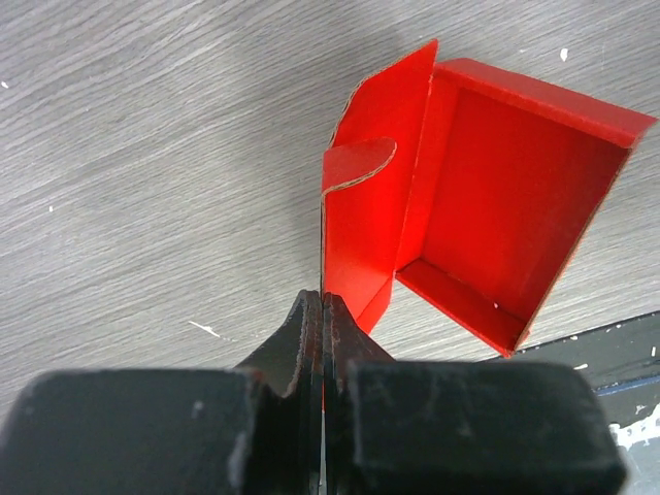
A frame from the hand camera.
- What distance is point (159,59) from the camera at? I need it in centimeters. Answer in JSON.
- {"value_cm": 21.5}
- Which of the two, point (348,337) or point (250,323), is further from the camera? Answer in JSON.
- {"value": "point (250,323)"}
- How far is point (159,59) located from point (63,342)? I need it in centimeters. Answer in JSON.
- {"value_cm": 21.8}
